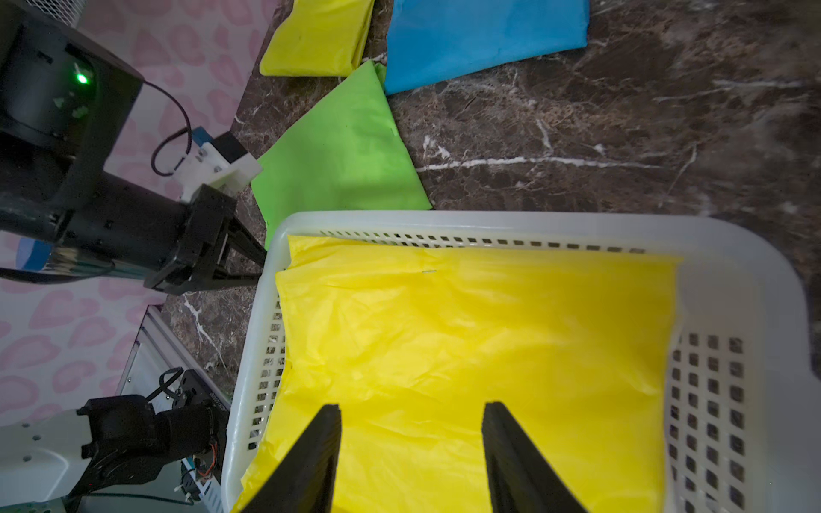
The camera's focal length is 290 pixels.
**Question:** fingertips to the basket at (489,219), full move in tool frame pls
Tell me briefly.
**Answer:** Looks like 2.0 inches right, 1.0 inches up and 4.5 inches forward.

**Question:** Does the yellow raincoat at (467,328) sit on the left-hand side of the gripper in this picture? True or false?
**Answer:** false

